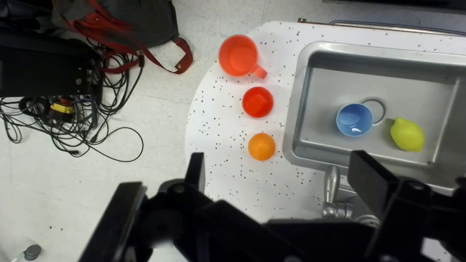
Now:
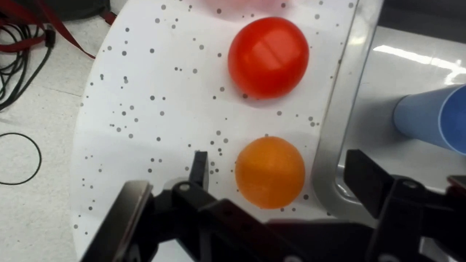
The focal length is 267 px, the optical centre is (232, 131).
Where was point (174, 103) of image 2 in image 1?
[223, 120]
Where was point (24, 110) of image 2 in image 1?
[129, 111]
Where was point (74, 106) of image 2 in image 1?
[160, 106]
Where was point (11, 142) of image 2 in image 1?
[123, 133]
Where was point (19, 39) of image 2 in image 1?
[122, 63]
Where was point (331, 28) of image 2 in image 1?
[285, 85]
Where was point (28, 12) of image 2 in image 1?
[129, 47]
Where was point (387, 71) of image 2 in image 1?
[328, 92]
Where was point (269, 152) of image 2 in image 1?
[258, 139]
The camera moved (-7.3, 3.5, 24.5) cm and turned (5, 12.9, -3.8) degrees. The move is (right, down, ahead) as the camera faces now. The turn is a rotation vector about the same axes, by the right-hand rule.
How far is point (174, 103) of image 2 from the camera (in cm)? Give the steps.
Match in image 1: (223, 120)
Lens distortion: small
Corrected for the turn = (223, 120) rotated by (-5, -12.9, 3.8) degrees = (161, 141)
Disparity in y = 141 − 103 = 38 px
Pixels from centre = 141 − 131 = 10 px
Depth = (focal length × move down − pixels from centre × move ahead) ÷ disparity = (267 × 3.5 − 10 × 24.5) ÷ 38 = (934.5 − 245) ÷ 38 = 689.5 ÷ 38 = 18.1 cm
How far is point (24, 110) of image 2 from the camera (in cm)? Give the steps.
Match in image 1: (129, 111)
Lens distortion: small
Corrected for the turn = (129, 111) rotated by (-5, -12.9, 3.8) degrees = (54, 124)
Disparity in x = 54 − 24 = 30 px
Pixels from centre = 54 − 232 = -178 px
Depth = (focal length × move right − pixels from centre × move ahead) ÷ disparity = (267 × (-7.3) − (-178) × 24.5) ÷ 30 = (-1949.1 − (-4361)) ÷ 30 = 2411.9 ÷ 30 = 80.4 cm
